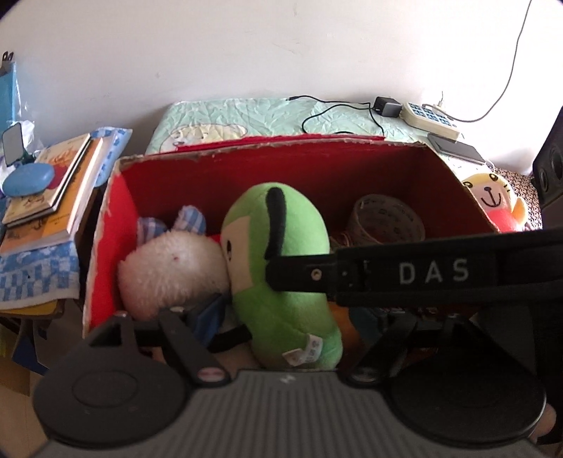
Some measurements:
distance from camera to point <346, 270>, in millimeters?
84 mm.
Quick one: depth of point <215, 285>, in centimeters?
14.6 cm.
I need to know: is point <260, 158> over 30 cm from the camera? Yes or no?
No.
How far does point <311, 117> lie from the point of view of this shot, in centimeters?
48.6 cm.
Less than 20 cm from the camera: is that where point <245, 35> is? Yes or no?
No.
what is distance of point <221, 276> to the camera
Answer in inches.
5.9 in.
